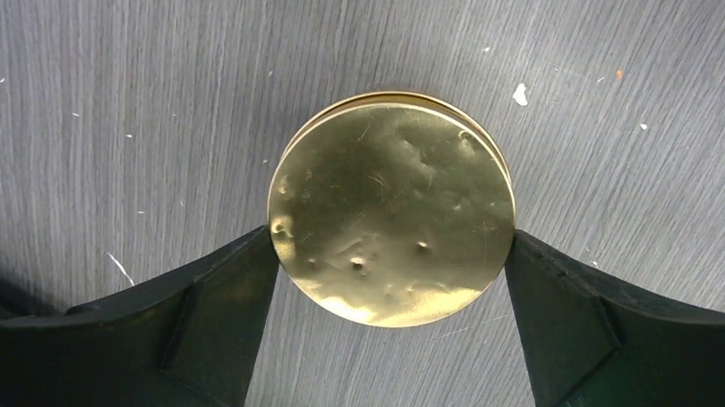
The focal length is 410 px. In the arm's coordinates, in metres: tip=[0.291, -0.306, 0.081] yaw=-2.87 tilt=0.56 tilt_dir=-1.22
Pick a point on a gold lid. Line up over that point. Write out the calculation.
Gold lid: at (392, 205)
Where the gripper would land: (390, 233)
Offset right in the picture ≈ 0.002 m
Offset up in the picture ≈ 0.016 m
Picture right, in the arm's axes = (cos(yaw), sin(yaw)) = (cos(-2.87), sin(-2.87)) = (-0.963, -0.268)
Picture up, in the arm's axes = (-sin(yaw), cos(yaw)) = (0.268, -0.963)
Move = offset right × picture right + offset up × picture up = 0.002 × (-0.963, -0.268) + 0.016 × (0.268, -0.963) = (0.002, -0.016) m
Target = tip + move = (0.291, -0.306) + (0.002, -0.016) = (0.293, -0.322) m
Distance to move = √(0.002² + (-0.016)²) = 0.016 m
Lined up before moving (within 0.02 m)? 0.016 < 0.02, so yes
